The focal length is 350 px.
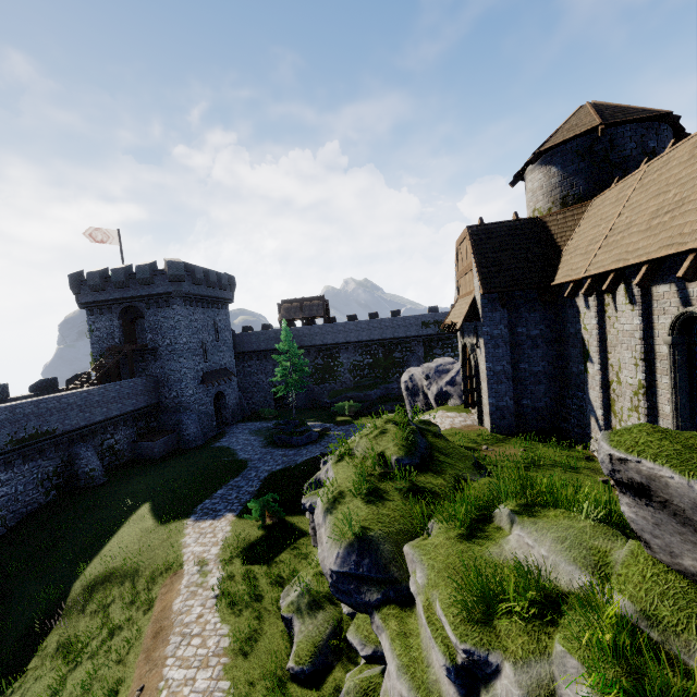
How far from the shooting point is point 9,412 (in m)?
20.5

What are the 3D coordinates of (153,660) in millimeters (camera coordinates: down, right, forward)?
(9429, -5907, 10531)

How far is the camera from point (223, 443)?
102 ft

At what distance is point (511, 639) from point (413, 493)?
177 inches

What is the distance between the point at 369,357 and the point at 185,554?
103 ft

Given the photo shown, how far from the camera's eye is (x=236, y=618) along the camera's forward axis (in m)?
11.3

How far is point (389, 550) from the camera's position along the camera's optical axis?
7453mm

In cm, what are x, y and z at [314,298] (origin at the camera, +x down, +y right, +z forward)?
(-660, -457, 4644)

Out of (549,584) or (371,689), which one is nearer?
(549,584)

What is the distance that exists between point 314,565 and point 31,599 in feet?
45.8

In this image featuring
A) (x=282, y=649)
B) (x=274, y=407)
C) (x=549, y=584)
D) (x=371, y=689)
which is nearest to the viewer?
(x=549, y=584)

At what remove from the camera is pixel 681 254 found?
23.9ft

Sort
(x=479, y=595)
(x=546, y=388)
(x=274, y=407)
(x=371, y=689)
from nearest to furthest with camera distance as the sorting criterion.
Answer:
(x=479, y=595) < (x=371, y=689) < (x=546, y=388) < (x=274, y=407)

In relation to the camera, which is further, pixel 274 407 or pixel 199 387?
pixel 274 407

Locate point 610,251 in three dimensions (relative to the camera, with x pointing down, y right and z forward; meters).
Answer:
(-2.86, 7.68, 10.22)

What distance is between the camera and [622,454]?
4.27m

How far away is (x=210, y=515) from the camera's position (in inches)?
722

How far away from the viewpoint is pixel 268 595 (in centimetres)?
1218

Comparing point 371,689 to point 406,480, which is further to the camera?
point 406,480

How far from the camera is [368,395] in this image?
38.7 metres

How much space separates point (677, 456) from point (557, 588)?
254 cm

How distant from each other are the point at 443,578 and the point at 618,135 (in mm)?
16898

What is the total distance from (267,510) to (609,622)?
1532 centimetres
